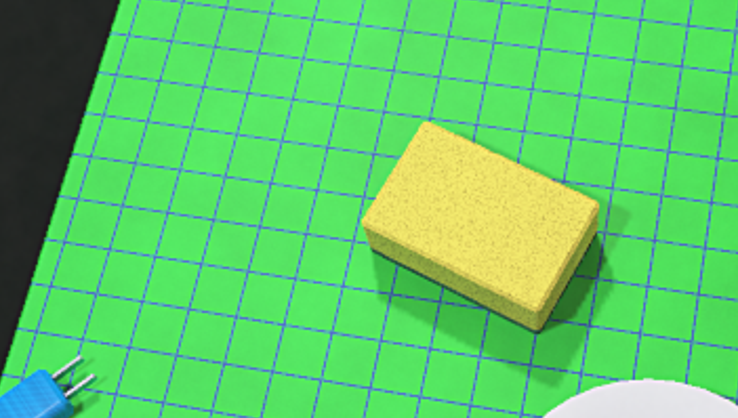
Q1. Guess how far the surface at (x=736, y=120) is from the lens.
A1. Roughly 73.4 cm.

Q2. Guess how far the plug at pixel (x=34, y=406) is from the lens.
A2. Roughly 70.0 cm.

Q3. Guess how far the sponge at pixel (x=482, y=227) is from the lens.
A3. Roughly 68.7 cm.

Q4. Guess how far the surface at (x=499, y=309) is from the lens.
A4. Roughly 69.5 cm.

Q5. Guess how far the surface at (x=570, y=169) is from the lens.
A5. Roughly 73.5 cm.

